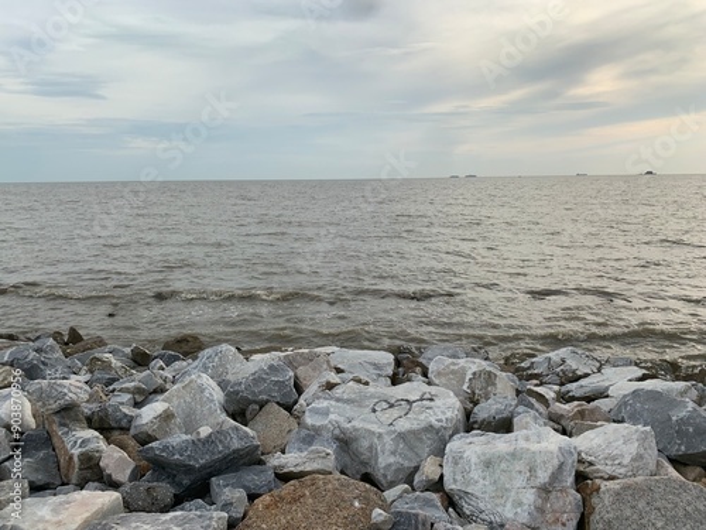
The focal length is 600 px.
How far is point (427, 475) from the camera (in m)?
4.719
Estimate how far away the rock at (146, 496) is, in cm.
411.7
